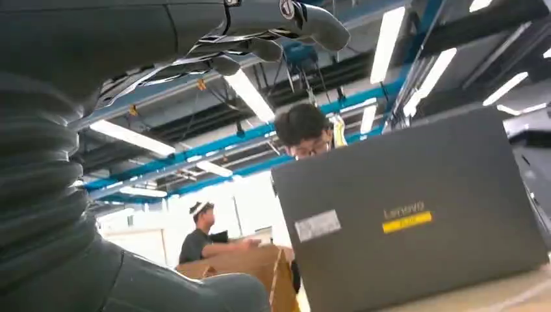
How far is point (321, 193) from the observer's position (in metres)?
0.424

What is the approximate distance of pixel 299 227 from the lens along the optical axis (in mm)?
429

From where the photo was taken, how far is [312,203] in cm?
42.7

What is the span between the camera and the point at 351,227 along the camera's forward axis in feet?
1.369

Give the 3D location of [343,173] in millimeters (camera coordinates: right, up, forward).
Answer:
(92, -18, 422)

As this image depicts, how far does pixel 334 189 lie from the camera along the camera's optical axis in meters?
0.422

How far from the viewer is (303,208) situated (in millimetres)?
428

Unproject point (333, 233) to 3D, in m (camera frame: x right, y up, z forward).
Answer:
(0.076, -0.109, 0.421)

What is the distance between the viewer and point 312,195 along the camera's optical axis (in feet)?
1.399

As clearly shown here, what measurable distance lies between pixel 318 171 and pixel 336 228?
0.090m

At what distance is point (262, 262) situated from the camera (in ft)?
1.116

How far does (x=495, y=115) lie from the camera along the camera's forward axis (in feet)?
1.329

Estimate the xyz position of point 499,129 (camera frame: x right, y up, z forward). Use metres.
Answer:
(0.316, 0.047, 0.403)
